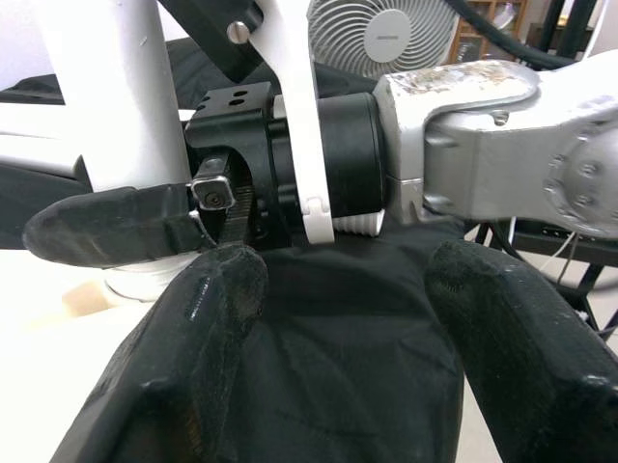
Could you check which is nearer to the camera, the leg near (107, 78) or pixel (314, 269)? the leg near (107, 78)
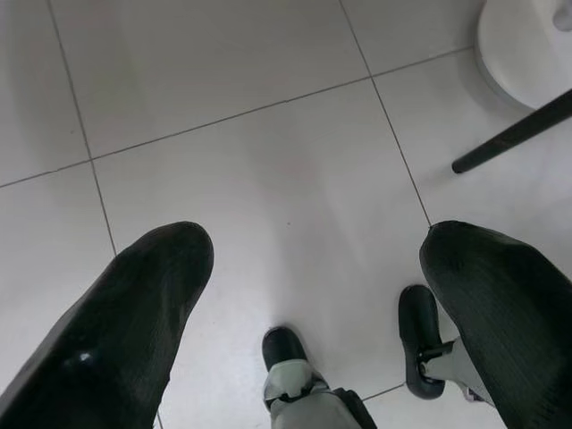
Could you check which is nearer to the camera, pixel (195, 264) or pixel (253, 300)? pixel (195, 264)
